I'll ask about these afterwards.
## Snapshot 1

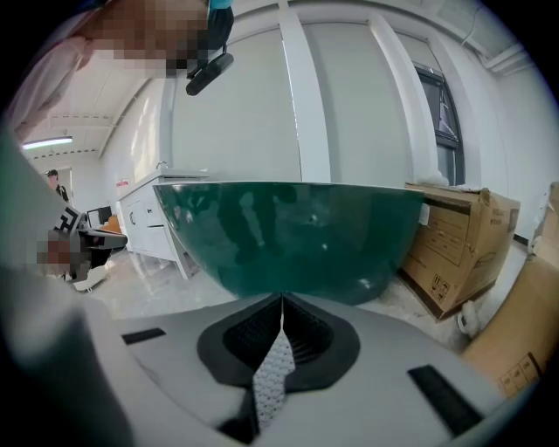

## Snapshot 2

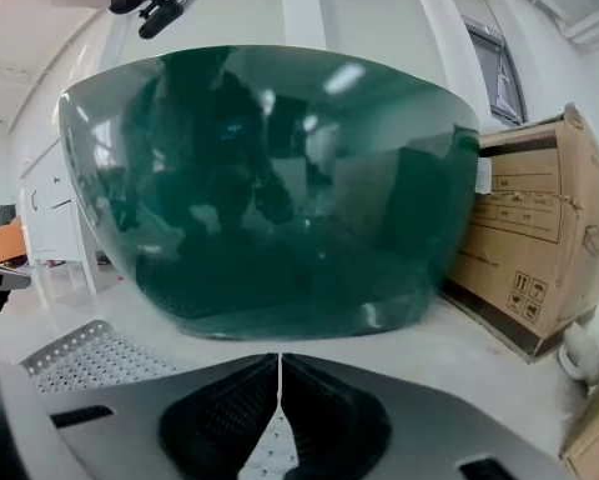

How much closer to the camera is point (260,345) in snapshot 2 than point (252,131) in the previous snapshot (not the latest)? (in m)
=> 0.660 m
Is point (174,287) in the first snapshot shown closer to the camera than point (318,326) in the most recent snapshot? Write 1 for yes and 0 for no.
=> 0
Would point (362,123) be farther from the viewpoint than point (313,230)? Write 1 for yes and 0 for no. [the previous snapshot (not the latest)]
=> 1
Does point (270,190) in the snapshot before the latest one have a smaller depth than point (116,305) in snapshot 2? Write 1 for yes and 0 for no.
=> 1
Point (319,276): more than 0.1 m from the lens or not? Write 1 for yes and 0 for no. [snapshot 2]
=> 1
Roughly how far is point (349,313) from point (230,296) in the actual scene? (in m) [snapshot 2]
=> approximately 0.246 m
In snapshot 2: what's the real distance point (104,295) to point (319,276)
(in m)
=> approximately 0.900 m
